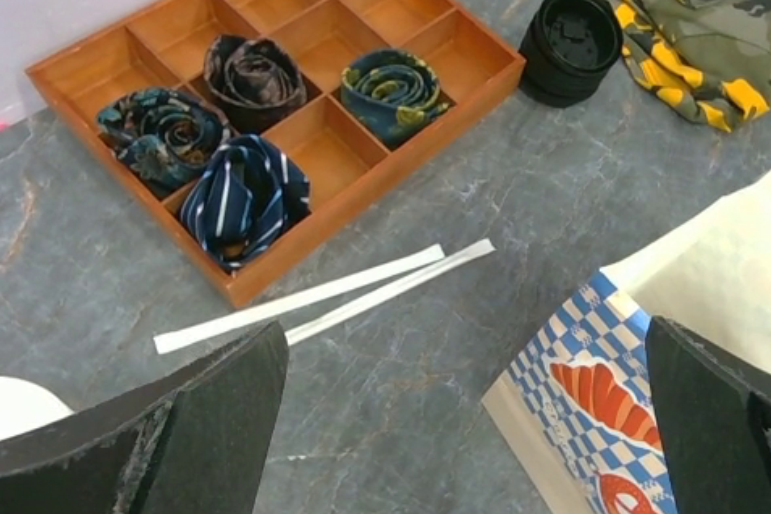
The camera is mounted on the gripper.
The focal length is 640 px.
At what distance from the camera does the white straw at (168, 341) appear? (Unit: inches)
roughly 19.2 inches
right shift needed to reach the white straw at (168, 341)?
no
